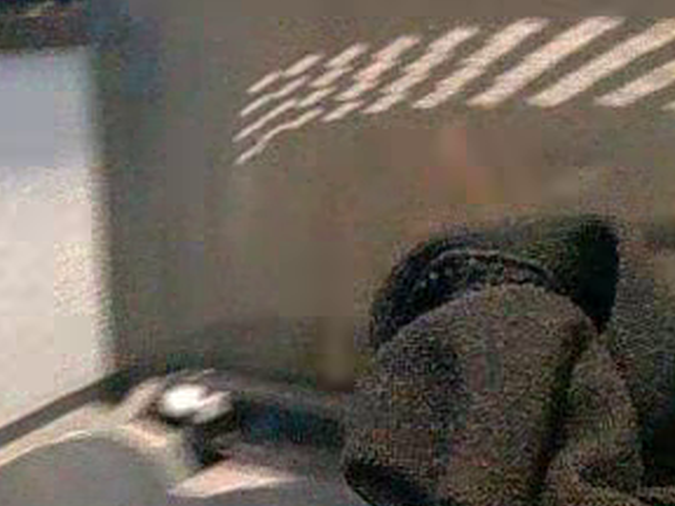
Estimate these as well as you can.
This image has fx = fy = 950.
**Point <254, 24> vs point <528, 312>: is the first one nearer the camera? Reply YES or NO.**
NO

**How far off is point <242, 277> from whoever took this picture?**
36.7cm

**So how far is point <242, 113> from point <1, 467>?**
17.7cm

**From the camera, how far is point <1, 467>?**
39.4cm

